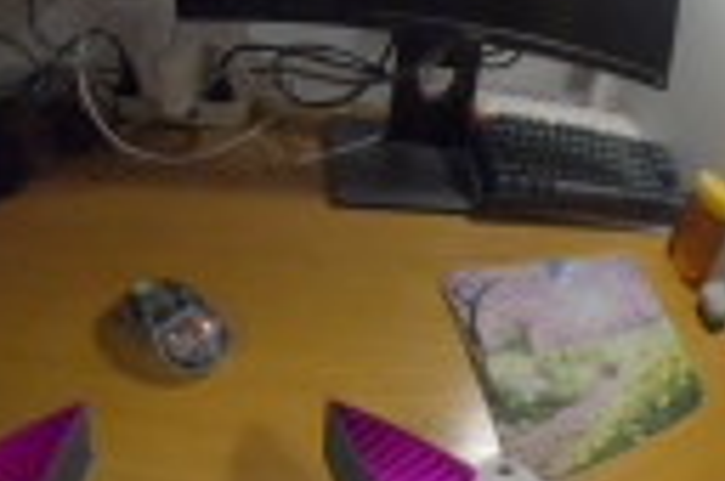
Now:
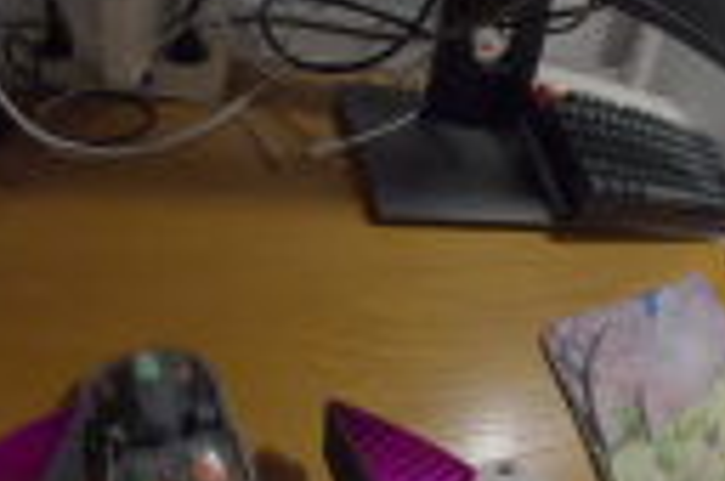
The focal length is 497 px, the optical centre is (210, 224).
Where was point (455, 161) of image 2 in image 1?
[402, 167]
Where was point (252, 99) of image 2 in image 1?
[265, 126]
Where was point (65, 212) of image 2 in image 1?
[135, 196]
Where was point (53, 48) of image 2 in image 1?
[127, 89]
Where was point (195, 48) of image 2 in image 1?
[227, 90]
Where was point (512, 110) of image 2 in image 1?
[458, 131]
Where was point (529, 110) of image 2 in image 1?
[467, 130]
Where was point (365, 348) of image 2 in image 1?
[311, 273]
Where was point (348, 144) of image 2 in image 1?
[327, 155]
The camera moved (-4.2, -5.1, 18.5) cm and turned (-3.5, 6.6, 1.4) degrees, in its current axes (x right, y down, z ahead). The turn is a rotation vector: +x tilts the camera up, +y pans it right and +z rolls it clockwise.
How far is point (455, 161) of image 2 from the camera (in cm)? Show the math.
Same point in image 1: (402, 167)
Lens distortion: too large to triangulate
Depth by eye ≈ 35.8 cm
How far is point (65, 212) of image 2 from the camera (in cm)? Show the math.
Same point in image 1: (135, 196)
Lens distortion: small
Corrected for the turn = (135, 196) rotated by (3.5, -6.6, -1.4) degrees = (73, 167)
Shift in y = 167 − 212 = -45 px
Pixels from centre = 167 − 224 = -57 px
Depth = (focal length × move down − pixels from centre × move ahead) / shift = (497 × (-5.1) − (-57) × 18.5) / (-45) = (-2534.7 − (-1054.5)) / (-45) = -1480.2 / (-45) = 32.9 cm
